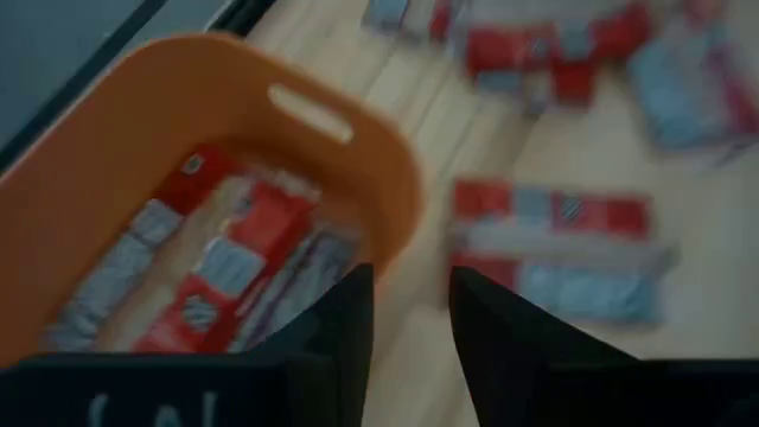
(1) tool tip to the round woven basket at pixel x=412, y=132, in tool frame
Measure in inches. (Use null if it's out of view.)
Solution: null
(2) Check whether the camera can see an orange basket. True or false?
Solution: true
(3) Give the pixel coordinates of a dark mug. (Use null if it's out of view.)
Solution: null
